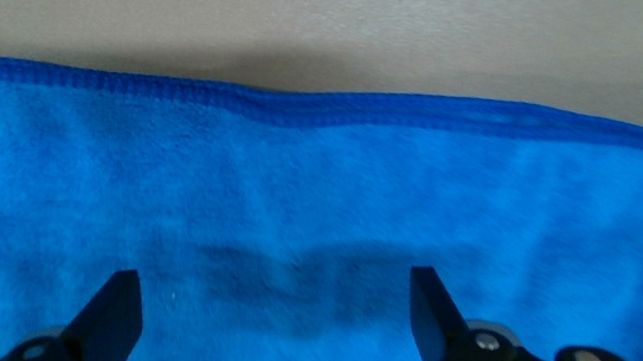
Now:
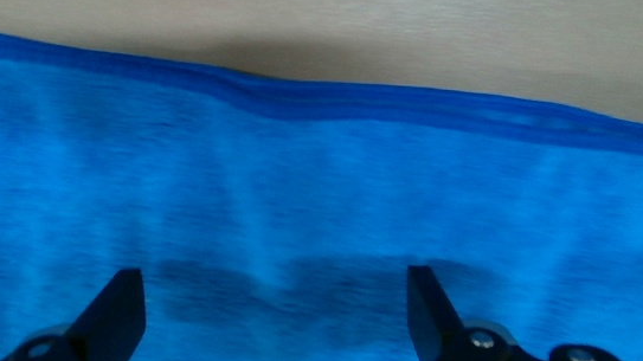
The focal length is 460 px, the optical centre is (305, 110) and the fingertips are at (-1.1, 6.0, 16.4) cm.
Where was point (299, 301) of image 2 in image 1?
[310, 288]
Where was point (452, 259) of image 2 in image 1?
[444, 244]
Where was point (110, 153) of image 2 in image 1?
[136, 164]
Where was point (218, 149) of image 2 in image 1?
[234, 156]
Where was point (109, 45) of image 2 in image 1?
[131, 67]
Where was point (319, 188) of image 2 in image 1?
[325, 187]
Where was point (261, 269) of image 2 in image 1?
[275, 261]
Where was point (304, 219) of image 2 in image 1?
[313, 215]
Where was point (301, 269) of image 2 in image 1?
[311, 259]
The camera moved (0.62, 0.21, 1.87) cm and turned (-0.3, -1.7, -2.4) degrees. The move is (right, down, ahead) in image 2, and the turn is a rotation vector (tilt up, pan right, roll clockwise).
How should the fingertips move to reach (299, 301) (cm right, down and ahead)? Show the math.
In image 1: (310, 288)
Lens distortion: small
With the camera's turn undone = (310, 288) rotated by (0.3, 1.7, 2.4) degrees = (316, 286)
Parallax in x = 316 - 299 = 17 px
Pixels from centre = 316 - 305 = 11 px
Depth = (focal length * move right - pixels from centre * move ahead) / parallax = (460 * 0.62 - 11 * 1.87) / 17 = (285.2 - 20.57) / 17 = 264.63 / 17 = 15.6 cm
Right of the camera = (x - centre x) * depth / focal length = (299 - 305) * 15.6 / 460 = -0.2 cm
Down from the camera = (y - centre y) * depth / focal length = (301 - 110) * 15.6 / 460 = 6.5 cm
Offset = (right, down, depth) - fingertips = (-0.2, 6.5, 15.6) - (-1.1, 6.0, 16.4) = (0.9, 0.5, -0.8) cm
Between the fingers? yes
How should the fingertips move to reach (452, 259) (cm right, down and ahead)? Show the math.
In image 1: (444, 244)
Lens distortion: small, but the shift is too small to rely on once the turn is undone
Depth by eye ~ 14.7 cm
Right of the camera = (x - centre x) * depth / focal length = (452 - 305) * 14.7 / 460 = 4.7 cm
Down from the camera = (y - centre y) * depth / focal length = (259 - 110) * 14.7 / 460 = 4.8 cm
Offset = (right, down, depth) - fingertips = (4.7, 4.8, 14.7) - (-1.1, 6.0, 16.4) = (5.8, -1.2, -1.7) cm
Between the fingers? no
